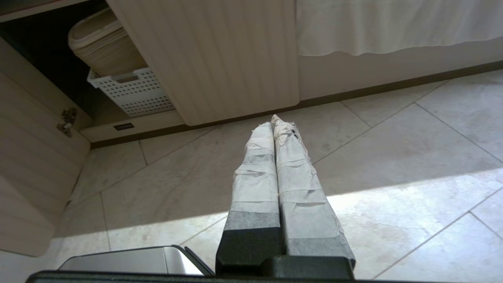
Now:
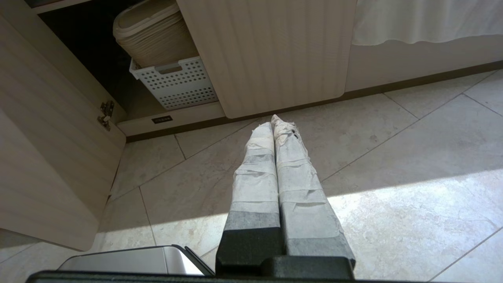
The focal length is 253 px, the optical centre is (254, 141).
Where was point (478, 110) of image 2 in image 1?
[427, 119]
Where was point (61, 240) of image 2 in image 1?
[11, 246]
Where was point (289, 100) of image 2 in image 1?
[246, 108]
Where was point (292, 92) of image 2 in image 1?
[247, 101]
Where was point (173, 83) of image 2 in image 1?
[132, 92]
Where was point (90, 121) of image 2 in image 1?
[48, 128]
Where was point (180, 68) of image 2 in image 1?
[137, 77]
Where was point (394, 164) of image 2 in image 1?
[342, 172]
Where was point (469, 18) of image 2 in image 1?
[409, 31]
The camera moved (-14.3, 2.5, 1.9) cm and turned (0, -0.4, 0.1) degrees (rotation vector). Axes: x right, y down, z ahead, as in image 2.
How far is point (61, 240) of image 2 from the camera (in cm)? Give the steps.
Match in image 1: (11, 246)
Lens distortion: too large to triangulate
Estimated depth ≈ 65.9 cm
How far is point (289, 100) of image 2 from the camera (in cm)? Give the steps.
Match in image 1: (246, 108)
Lens distortion: small
Corrected for the turn = (246, 108) rotated by (0, 0.4, -0.1) degrees = (248, 108)
Disparity in x = 248 − 289 = -41 px
Pixels from centre = 248 − 254 = -6 px
Depth = (focal length × move right − pixels from centre × move ahead) / disparity = (253 × (-14.3) − (-6) × 1.9) / (-41) = (-3617.9 − (-11.4)) / (-41) = -3606.5 / (-41) = 88.0 cm
